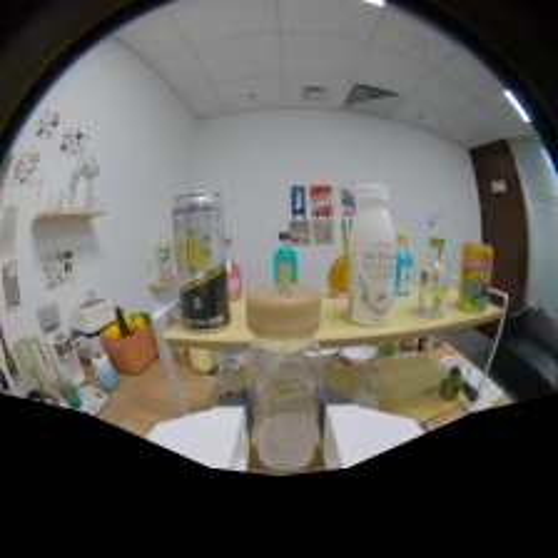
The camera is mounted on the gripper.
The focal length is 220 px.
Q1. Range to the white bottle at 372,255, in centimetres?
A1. Roughly 19.6 cm from the viewpoint.

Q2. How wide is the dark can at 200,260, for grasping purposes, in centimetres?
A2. Just about 4.8 cm.

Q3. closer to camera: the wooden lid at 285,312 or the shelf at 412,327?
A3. The wooden lid, it seems.

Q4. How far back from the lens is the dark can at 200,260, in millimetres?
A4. 198 mm from the camera.

